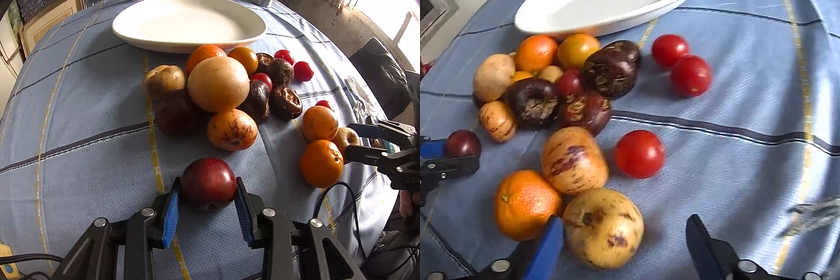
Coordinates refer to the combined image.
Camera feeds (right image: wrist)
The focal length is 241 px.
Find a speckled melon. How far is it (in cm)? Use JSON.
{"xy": [603, 226], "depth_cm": 11.0}
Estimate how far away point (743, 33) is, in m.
0.195
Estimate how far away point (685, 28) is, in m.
0.217
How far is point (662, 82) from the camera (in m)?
0.190
